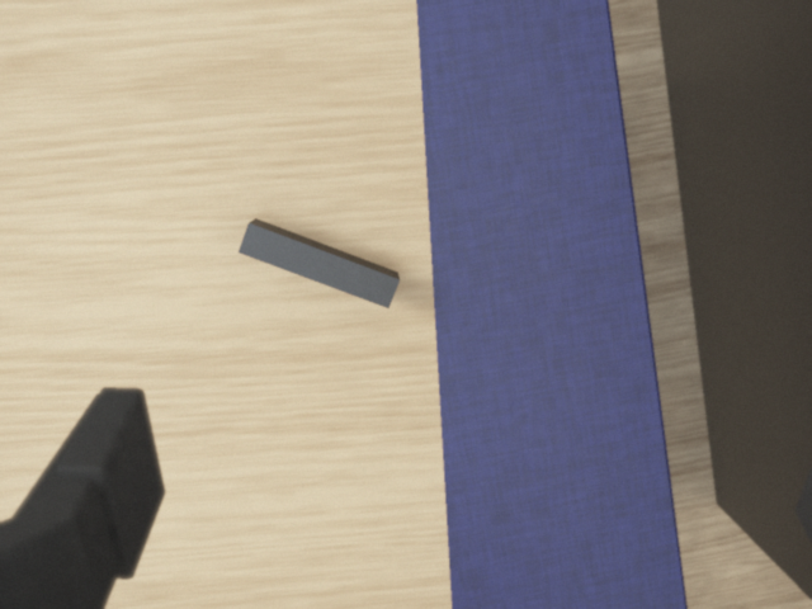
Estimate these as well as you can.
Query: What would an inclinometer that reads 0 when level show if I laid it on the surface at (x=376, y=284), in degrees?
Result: 0 degrees.
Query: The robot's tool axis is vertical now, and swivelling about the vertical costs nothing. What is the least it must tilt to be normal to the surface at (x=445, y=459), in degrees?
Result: 6 degrees.
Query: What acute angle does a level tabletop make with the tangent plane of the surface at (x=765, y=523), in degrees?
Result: 90 degrees.
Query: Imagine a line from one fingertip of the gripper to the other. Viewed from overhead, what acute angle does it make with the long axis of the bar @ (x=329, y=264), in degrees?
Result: 20 degrees.
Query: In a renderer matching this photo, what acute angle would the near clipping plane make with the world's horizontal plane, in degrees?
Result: 11 degrees.
